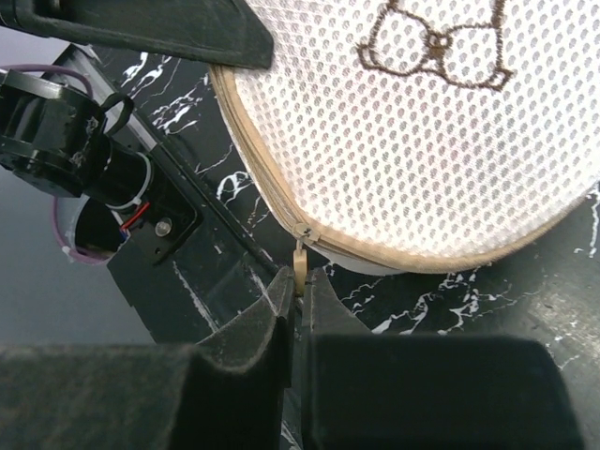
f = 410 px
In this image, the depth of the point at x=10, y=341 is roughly 461 millimeters.
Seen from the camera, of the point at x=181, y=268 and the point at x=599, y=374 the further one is the point at x=181, y=268.
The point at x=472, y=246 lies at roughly 147 millimeters from the camera.
